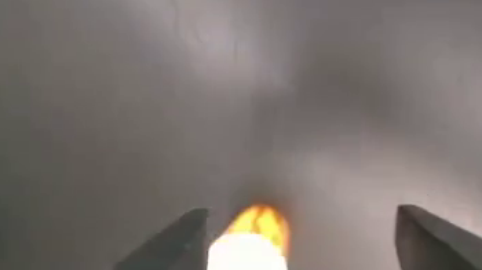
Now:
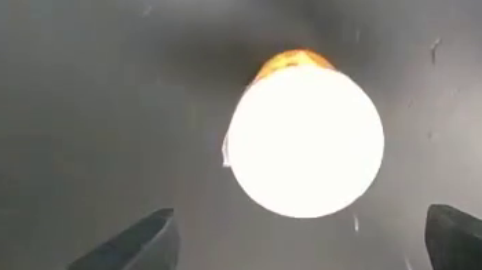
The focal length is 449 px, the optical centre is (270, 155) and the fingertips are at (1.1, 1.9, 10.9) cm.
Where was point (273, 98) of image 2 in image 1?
[234, 251]
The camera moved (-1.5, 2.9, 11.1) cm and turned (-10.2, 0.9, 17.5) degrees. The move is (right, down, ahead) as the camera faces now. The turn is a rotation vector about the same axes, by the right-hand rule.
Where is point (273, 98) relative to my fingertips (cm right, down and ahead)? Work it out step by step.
Match in image 1: (234, 251)
Lens distortion: small
Without the rotation = (234, 251) rotated by (10.2, -0.9, -17.5) degrees = (246, 178)
Disparity in y = 178 - 98 = 80 px
Pixels from centre = 178 - 155 = 23 px
Depth = (focal length * move down - pixels from centre * move ahead) / disparity = (449 * 2.9 - 23 * 11.1) / 80 = (1302.1 - 255.3) / 80 = 1046.8 / 80 = 13.1 cm
Right of the camera = (x - centre x) * depth / focal length = (273 - 270) * 13.1 / 449 = 0.1 cm
Down from the camera = (y - centre y) * depth / focal length = (98 - 155) * 13.1 / 449 = -1.7 cm
From the fingertips = (right, down, depth) - fingertips = (0.1, -1.7, 13.1) - (1.1, 1.9, 10.9) = (-1.0, -3.6, 2.2) cm
If I closed now, would that point be between the fingertips? no
